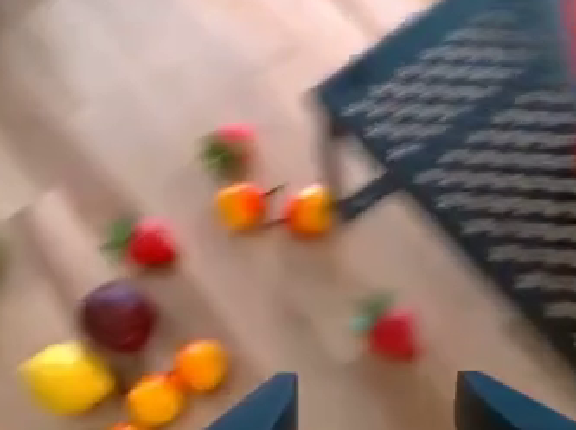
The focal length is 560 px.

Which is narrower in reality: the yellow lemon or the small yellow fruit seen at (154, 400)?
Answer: small yellow fruit
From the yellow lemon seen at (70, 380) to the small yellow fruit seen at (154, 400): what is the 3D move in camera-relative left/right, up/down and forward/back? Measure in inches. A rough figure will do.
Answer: 2 to the right, then 0 down, then 0 forward
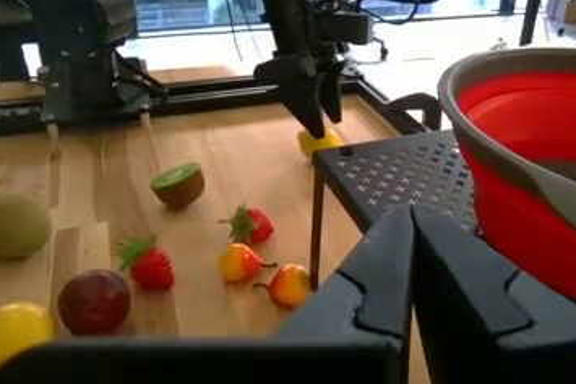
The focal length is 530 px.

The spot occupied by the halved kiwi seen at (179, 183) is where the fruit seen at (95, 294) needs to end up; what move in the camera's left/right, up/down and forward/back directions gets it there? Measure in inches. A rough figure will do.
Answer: 0 to the right, then 3 up, then 6 forward
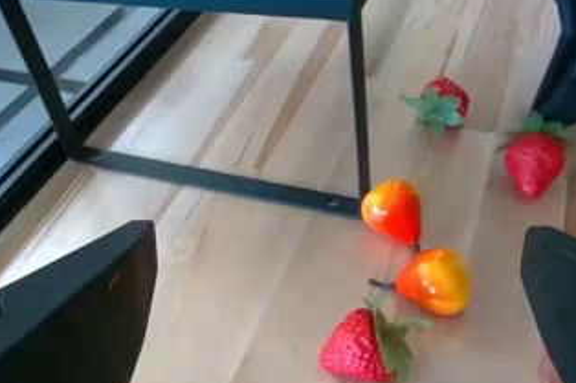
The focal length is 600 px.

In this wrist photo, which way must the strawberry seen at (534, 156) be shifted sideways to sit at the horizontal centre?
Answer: left
